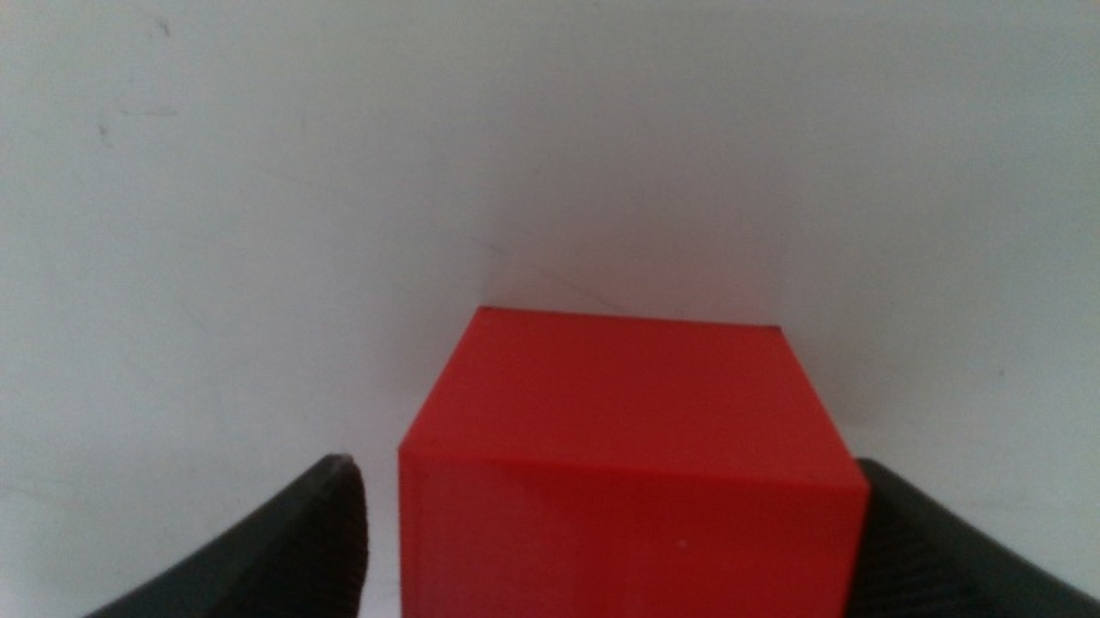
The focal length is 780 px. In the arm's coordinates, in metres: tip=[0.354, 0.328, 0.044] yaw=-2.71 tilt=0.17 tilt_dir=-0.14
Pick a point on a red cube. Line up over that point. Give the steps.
Red cube: at (628, 464)
Going straight down, the gripper lands at: (594, 515)
Offset right in the image ≈ 0.005 m
Offset up in the image ≈ 0.021 m
Image right, in the arm's axes = (cos(yaw), sin(yaw)) = (cos(-2.71), sin(-2.71)) = (-0.908, -0.418)
Image up, in the arm's axes = (-sin(yaw), cos(yaw)) = (0.418, -0.908)
Move = offset right · image right + offset up · image up = 0.005 · (-0.908, -0.418) + 0.021 · (0.418, -0.908) = (0.004, -0.021) m
New position = tip + move = (0.354, 0.328) + (0.004, -0.021) = (0.358, 0.307) m
Distance to move = √(0.004² + (-0.021)²) = 0.021 m
Lined up before the move (within 0.02 m)? 0.021 ≥ 0.02, so no
